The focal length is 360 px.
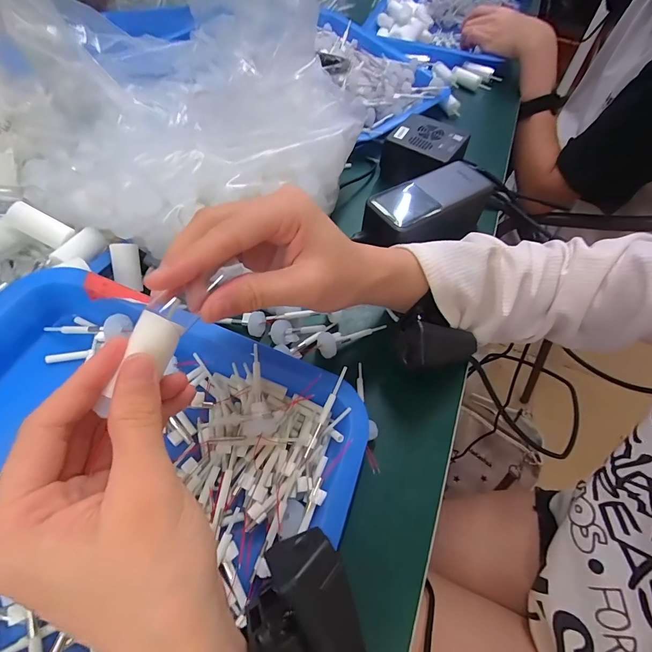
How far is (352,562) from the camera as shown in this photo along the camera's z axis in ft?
0.738

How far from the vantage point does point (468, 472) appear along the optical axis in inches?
32.48

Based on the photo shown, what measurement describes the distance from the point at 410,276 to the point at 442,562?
0.331 meters

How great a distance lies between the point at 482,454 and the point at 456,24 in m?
0.896

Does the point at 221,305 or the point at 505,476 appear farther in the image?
the point at 505,476

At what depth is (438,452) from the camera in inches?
10.37

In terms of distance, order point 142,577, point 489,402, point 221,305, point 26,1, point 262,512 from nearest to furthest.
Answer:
point 142,577 < point 221,305 < point 262,512 < point 26,1 < point 489,402

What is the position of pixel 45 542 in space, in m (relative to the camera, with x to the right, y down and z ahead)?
(-0.092, 0.071, 0.118)

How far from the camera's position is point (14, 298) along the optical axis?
244 millimetres

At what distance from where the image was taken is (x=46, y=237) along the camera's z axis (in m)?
0.286

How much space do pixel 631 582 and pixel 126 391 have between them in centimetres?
37.9

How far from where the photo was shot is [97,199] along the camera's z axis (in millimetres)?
292

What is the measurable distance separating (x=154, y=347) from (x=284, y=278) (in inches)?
2.73

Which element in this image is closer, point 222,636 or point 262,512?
point 222,636

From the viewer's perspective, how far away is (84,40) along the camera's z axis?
12.61 inches

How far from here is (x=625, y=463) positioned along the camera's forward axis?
269 mm

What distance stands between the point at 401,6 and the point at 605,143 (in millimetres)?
456

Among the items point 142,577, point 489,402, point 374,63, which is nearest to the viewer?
point 142,577

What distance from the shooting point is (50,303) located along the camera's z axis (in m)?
0.262

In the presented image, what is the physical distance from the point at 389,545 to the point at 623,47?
857 millimetres

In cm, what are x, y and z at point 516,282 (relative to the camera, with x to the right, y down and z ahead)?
(14.4, -3.3, 27.3)

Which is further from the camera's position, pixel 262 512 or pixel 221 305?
pixel 262 512

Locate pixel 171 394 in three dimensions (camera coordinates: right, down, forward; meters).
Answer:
(-0.072, 0.032, 0.168)
